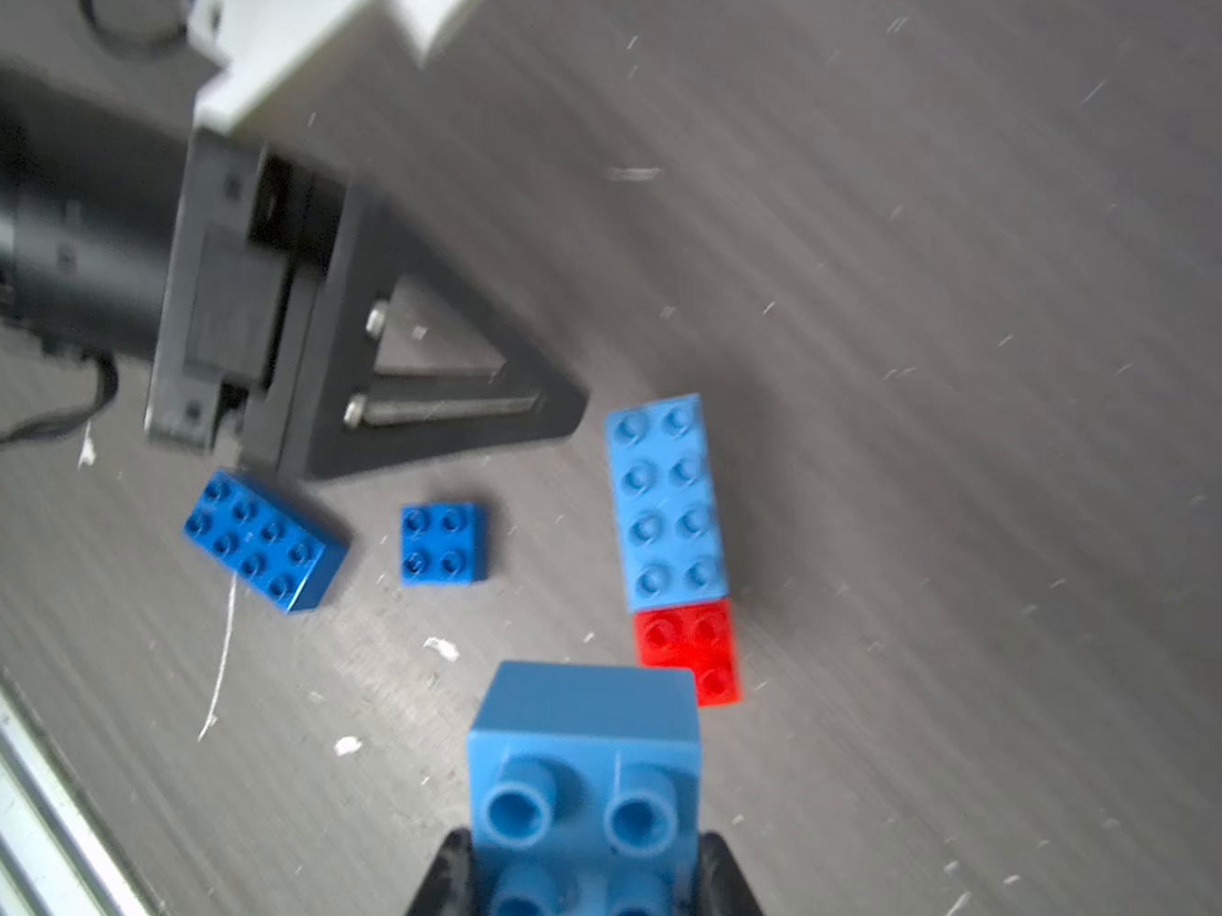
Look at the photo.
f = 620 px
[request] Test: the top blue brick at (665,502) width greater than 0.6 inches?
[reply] yes
